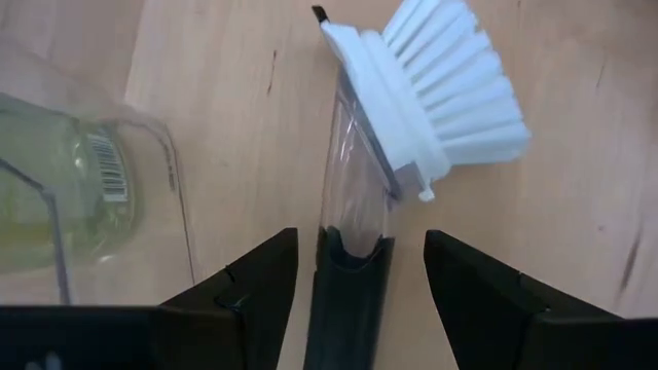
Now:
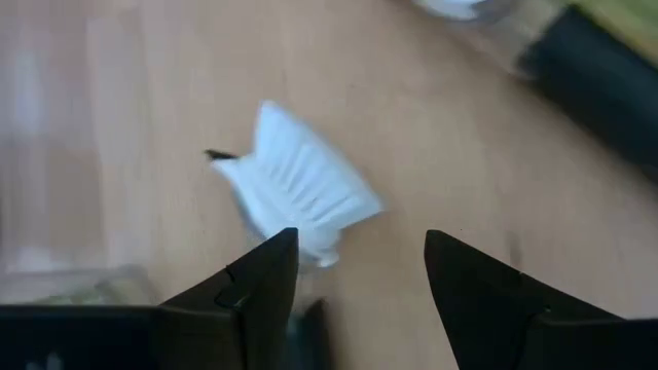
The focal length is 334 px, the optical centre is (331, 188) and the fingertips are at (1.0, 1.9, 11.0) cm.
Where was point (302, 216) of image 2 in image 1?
[432, 128]
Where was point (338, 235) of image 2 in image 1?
[449, 171]
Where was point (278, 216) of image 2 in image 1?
[394, 114]
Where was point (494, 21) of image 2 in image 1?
out of view
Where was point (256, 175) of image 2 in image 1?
[383, 57]
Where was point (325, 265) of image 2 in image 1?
[424, 199]
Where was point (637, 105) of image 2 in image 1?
out of view
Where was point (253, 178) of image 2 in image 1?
[377, 60]
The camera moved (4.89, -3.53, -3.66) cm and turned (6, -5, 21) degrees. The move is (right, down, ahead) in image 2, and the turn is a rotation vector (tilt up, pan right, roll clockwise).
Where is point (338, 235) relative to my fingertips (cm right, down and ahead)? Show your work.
In image 1: (449, 171)
Lens distortion: small
With the camera's turn undone = (449, 171) rotated by (-6, 5, -21) degrees = (473, 158)
Parallax in x = 473 − 338 = 135 px
Pixels from centre = 473 − 331 = 142 px
Depth = (focal length × move right − pixels from centre × move ahead) ÷ parallax = (334 × 4.89 − 142 × (-3.66)) ÷ 135 = (1633.26 − (-519.72)) ÷ 135 = 2152.98 ÷ 135 = 15.9 cm
Right of the camera = (x − centre x) × depth ÷ focal length = (338 − 331) × 15.9 ÷ 334 = 0.3 cm
Down from the camera = (y − centre y) × depth ÷ focal length = (235 − 188) × 15.9 ÷ 334 = 2.2 cm
Offset = (right, down, depth) − fingertips = (0.3, 2.2, 15.9) − (1.0, 1.9, 11.0) = (-0.7, 0.3, 4.9) cm
Is that point where the fingertips would close? no
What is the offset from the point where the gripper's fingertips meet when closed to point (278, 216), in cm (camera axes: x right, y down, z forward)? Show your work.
In image 1: (394, 114)
Lens distortion: small
With the camera's turn undone = (394, 114) rotated by (-6, 5, -21) degrees = (398, 126)
Parallax in x = 398 − 278 = 120 px
Pixels from centre = 398 − 331 = 67 px
Depth = (focal length × move right − pixels from centre × move ahead) ÷ parallax = (334 × 4.89 − 67 × (-3.66)) ÷ 120 = (1633.26 − (-245.22)) ÷ 120 = 1878.48 ÷ 120 = 15.7 cm
Right of the camera = (x − centre x) × depth ÷ focal length = (278 − 331) × 15.7 ÷ 334 = -2.5 cm
Down from the camera = (y − centre y) × depth ÷ focal length = (216 − 188) × 15.7 ÷ 334 = 1.3 cm
Offset = (right, down, depth) − fingertips = (-2.5, 1.3, 15.7) − (1.0, 1.9, 11.0) = (-3.5, -0.6, 4.7) cm
Is that point where the fingertips would close? no
